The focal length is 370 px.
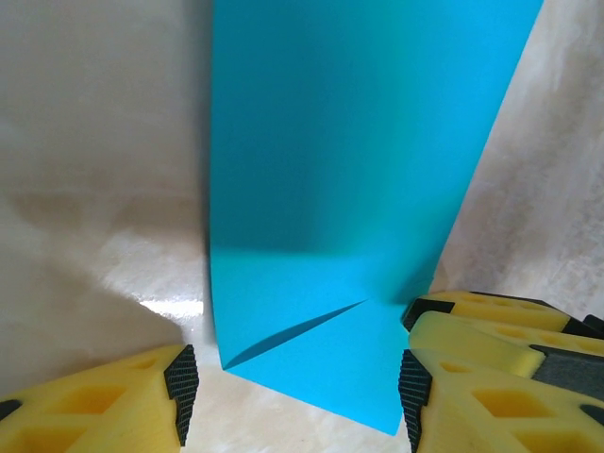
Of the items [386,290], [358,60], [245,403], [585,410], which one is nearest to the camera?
[585,410]

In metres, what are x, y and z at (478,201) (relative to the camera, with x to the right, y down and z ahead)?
(0.078, -0.012, 0.158)

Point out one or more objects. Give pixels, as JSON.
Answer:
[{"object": "long layered band", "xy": [349, 189]}]

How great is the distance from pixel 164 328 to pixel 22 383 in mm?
29

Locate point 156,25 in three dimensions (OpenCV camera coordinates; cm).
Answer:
(-2.4, -3.6, 6.4)

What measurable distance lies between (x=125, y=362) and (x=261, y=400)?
0.186 ft

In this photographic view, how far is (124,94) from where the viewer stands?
65 mm

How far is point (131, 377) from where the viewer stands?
0.073m

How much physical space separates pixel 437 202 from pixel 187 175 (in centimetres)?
9.5

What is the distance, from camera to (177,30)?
2.61 inches

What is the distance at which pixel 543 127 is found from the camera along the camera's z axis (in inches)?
6.63

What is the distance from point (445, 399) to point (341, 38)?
80 mm

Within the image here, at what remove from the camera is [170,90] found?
69 millimetres

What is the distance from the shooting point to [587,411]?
62mm

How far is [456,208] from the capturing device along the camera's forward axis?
0.479 ft

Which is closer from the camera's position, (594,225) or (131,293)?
(131,293)

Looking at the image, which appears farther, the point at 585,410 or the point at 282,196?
the point at 282,196

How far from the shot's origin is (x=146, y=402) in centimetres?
6.7
